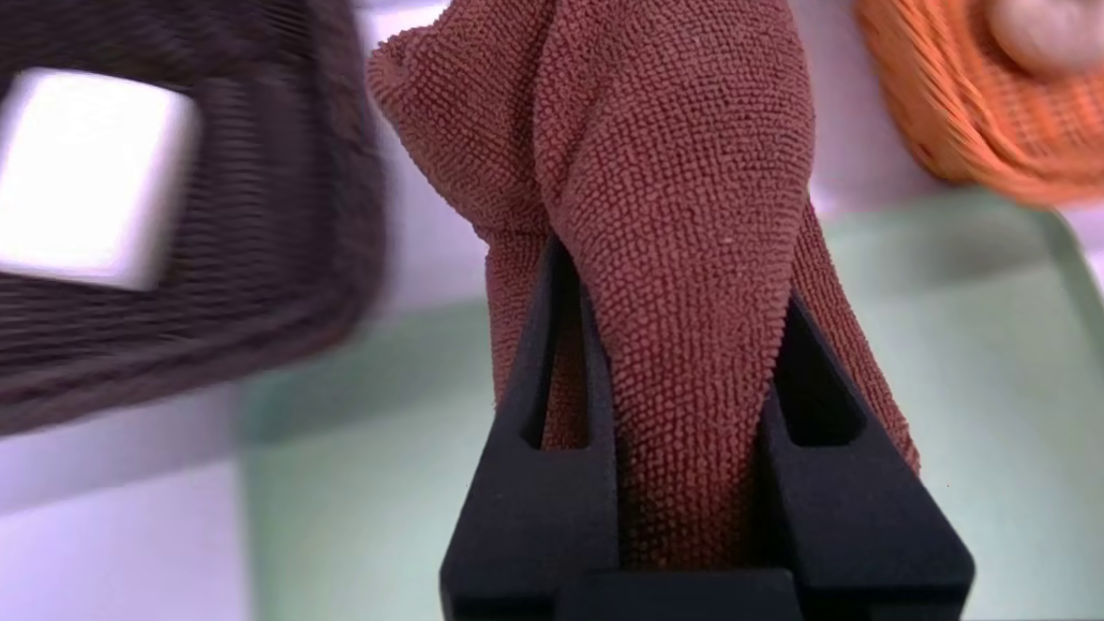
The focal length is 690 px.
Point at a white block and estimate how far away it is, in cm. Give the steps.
Position in the image: (79, 175)
Edge pixels: (66, 281), (102, 75)
Apparent span = √((102 − 66)² + (281 − 75)²) = 209 px
True span ≈ 8.9 cm
Depth = focal length × true span / apparent span = 690 × 8.9 / 209 = 29.4 cm
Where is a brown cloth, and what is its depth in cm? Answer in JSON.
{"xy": [649, 148], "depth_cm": 8.8}
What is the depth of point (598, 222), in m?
0.090
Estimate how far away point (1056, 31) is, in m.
0.316
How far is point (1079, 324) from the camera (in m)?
0.318
